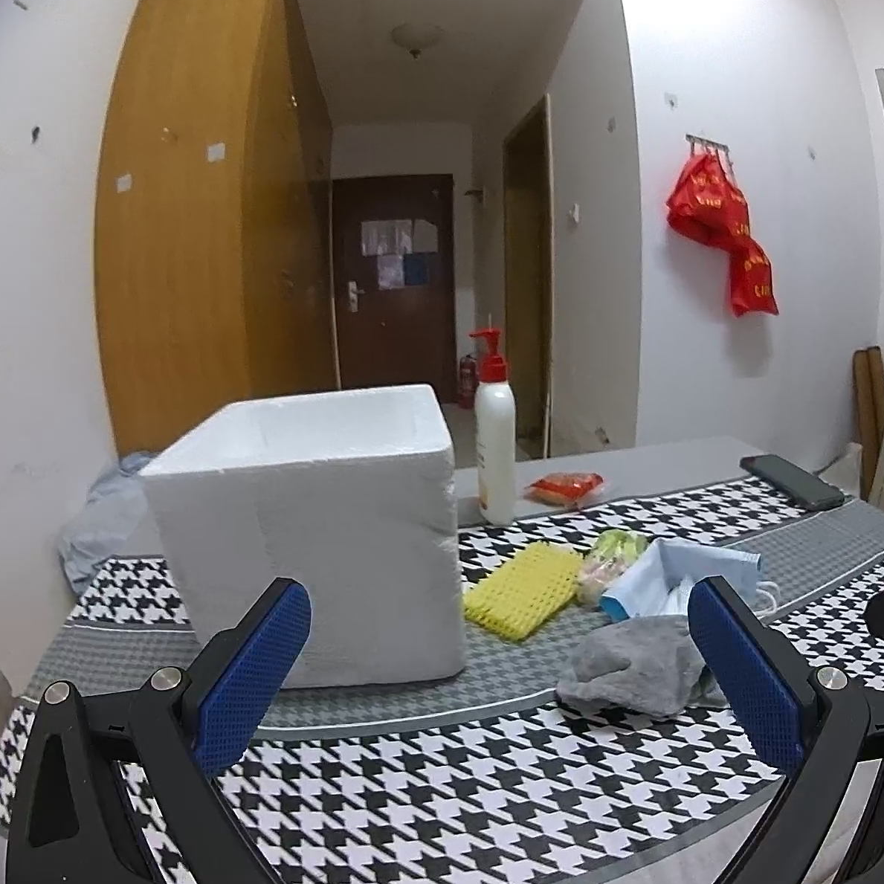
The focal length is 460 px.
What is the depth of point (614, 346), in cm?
162.9
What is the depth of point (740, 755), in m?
0.193
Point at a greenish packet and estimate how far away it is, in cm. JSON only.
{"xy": [614, 555], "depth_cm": 36.7}
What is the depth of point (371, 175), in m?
3.284
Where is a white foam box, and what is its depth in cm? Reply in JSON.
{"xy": [317, 532], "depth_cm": 22.1}
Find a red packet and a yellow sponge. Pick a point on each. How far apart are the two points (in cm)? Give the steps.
Red packet: at (566, 488), depth ≈ 51.2 cm
Yellow sponge: at (521, 588), depth ≈ 34.6 cm
Difference across the image ≈ 8.7 cm
Depth difference = 51.2 - 34.6 = 16.6 cm
Distance = √(difference across the image² + depth difference²) = √(8.7² + 16.6²) = 18.7 cm
